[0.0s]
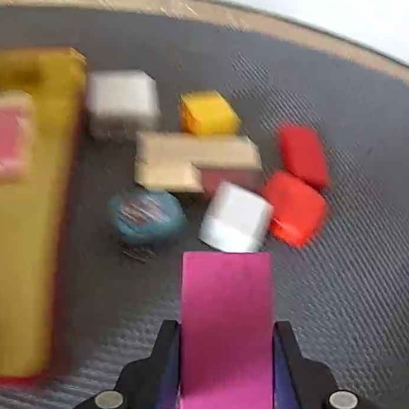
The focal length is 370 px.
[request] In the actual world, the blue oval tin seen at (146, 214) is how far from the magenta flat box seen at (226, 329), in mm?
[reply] 119 mm
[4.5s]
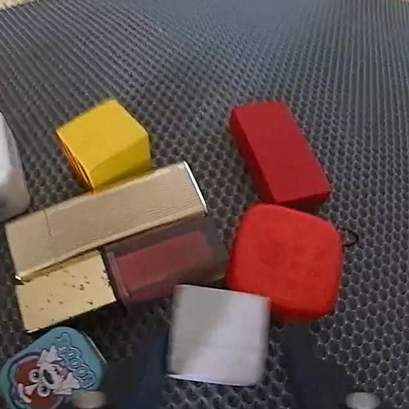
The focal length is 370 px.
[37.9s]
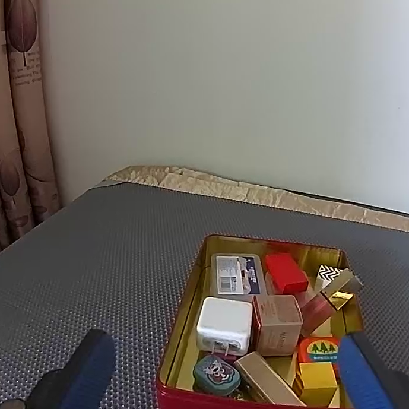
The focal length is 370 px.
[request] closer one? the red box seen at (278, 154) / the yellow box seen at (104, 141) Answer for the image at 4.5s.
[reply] the yellow box
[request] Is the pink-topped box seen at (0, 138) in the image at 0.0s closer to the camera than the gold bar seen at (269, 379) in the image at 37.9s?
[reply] yes
